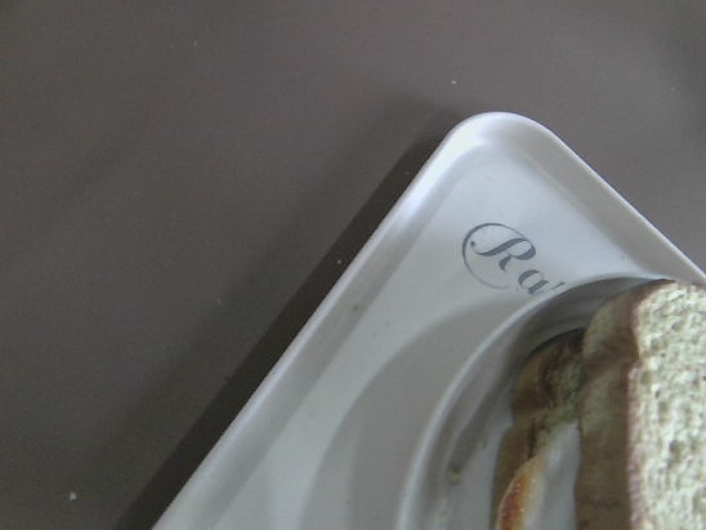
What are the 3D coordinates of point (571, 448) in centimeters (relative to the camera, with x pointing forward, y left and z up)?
(16.9, -6.1, -5.2)

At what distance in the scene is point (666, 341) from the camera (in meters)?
0.173

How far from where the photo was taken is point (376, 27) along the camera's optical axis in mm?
229

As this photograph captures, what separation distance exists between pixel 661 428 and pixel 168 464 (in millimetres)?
135

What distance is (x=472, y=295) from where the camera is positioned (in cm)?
21.3

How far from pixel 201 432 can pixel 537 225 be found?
144mm

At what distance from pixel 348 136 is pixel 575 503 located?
5.36 inches

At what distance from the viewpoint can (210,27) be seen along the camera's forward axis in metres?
0.204

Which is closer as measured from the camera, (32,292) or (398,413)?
(32,292)

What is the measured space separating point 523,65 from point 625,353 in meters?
0.137

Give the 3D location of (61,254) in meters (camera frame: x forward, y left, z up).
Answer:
(0.170, 0.083, 0.003)

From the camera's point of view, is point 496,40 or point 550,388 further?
point 496,40

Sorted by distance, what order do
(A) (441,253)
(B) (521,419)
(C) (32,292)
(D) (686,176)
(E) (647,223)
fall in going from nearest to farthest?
(C) (32,292) → (B) (521,419) → (A) (441,253) → (E) (647,223) → (D) (686,176)

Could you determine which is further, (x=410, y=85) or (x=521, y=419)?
(x=410, y=85)

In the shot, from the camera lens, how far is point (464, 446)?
193mm

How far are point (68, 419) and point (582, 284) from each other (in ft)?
0.521

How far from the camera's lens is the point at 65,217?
173 mm

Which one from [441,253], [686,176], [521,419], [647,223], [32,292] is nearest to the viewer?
[32,292]

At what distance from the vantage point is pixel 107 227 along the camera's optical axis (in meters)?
0.177

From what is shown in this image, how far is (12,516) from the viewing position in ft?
0.496

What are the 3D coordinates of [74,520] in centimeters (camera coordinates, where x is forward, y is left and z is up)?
(15.6, 7.3, -6.7)

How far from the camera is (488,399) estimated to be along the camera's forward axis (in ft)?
0.643

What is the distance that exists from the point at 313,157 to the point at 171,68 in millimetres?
54
